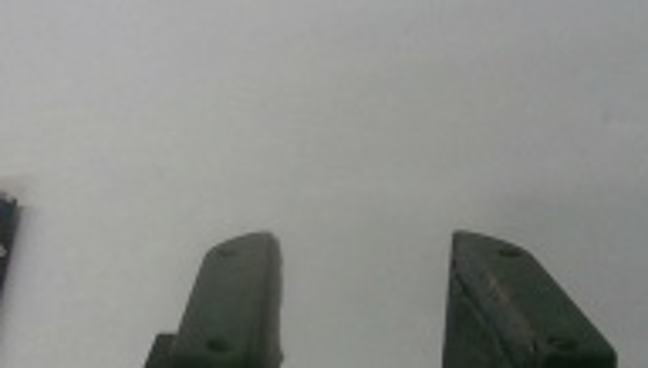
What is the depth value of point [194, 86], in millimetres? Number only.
191
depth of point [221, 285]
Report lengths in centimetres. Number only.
8.9
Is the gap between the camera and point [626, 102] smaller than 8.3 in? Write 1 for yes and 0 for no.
1
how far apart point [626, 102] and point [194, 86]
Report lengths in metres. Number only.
0.103
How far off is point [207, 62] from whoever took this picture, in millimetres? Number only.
193
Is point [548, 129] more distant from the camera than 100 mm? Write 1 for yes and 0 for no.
1
